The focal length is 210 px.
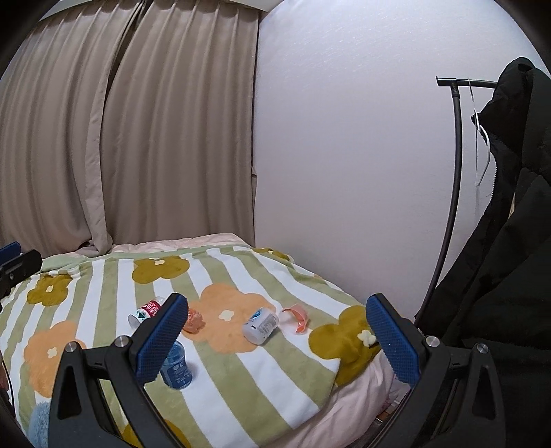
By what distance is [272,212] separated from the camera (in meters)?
1.105

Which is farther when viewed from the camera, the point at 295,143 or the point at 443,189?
the point at 295,143

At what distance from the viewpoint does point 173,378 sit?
0.893ft

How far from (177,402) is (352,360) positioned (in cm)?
35.3

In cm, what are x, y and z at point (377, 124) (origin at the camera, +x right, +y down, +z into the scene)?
(33.4, -36.6, 57.4)

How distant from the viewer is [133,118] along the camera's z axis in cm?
77.3

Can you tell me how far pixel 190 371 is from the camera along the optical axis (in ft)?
1.037

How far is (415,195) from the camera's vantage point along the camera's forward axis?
523 mm

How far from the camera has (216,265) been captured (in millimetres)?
742

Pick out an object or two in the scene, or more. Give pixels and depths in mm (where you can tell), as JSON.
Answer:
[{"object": "white-and-blue cup", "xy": [260, 326], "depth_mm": 421}, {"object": "black coat", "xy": [499, 258]}]

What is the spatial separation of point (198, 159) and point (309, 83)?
675 mm

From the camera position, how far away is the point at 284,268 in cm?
74.8

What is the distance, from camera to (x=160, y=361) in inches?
2.81

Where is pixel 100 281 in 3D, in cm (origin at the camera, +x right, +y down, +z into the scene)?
(-63.4, 16.6, 54.7)

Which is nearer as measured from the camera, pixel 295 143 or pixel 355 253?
pixel 355 253

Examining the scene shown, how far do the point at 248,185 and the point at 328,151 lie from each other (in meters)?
0.549

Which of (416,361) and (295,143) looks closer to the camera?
(416,361)

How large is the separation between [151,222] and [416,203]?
1.205m
